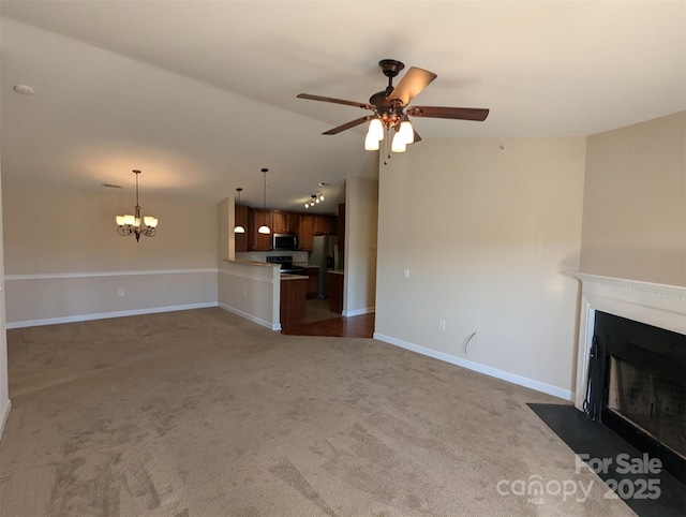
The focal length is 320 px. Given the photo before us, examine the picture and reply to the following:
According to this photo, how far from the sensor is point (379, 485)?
1960mm

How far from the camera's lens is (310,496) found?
6.15 ft

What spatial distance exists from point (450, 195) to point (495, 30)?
88.4 inches

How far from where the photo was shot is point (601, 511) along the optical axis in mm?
1813

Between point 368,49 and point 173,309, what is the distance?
6464 millimetres

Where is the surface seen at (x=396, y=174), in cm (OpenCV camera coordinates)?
(74, -118, 454)

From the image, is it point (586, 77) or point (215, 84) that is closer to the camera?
point (586, 77)

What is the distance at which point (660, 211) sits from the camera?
2.46 m

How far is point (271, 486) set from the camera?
193 centimetres

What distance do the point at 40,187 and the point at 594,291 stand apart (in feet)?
25.5

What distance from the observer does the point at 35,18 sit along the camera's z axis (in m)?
2.18

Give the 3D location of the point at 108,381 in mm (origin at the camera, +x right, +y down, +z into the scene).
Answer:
(-2429, 1273, 3354)

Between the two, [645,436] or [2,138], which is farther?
[2,138]

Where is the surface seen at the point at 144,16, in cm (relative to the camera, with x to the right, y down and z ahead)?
(-123, -149, 199)

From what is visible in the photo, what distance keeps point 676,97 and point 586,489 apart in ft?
8.61

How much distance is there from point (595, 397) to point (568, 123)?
7.76 feet

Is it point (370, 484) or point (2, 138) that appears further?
point (2, 138)

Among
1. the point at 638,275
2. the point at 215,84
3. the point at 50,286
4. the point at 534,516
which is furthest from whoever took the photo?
the point at 50,286

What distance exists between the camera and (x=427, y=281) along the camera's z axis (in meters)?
4.20

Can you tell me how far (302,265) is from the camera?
873 centimetres

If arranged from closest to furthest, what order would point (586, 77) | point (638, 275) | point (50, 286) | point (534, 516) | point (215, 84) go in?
point (534, 516) < point (586, 77) < point (638, 275) < point (215, 84) < point (50, 286)

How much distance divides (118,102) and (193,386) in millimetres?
2964

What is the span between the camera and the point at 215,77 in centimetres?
287
